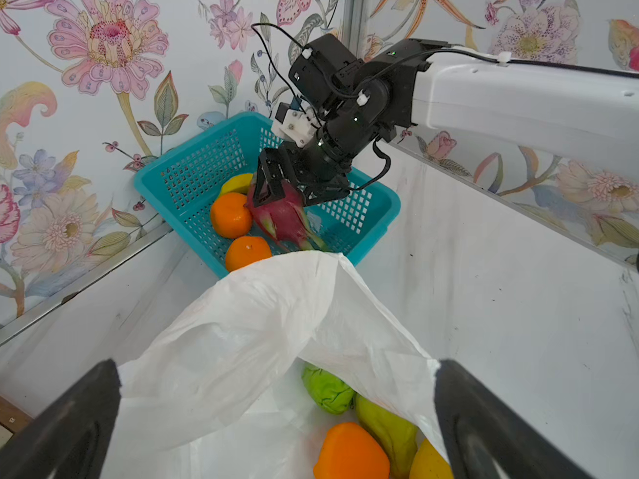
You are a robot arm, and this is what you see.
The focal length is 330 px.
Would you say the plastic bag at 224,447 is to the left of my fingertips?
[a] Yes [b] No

[a] Yes

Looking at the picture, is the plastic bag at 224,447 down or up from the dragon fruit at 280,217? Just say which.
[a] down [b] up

[a] down

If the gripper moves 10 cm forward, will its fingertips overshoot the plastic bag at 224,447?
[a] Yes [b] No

[b] No

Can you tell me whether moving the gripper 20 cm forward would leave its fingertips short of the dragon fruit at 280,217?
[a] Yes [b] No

[a] Yes

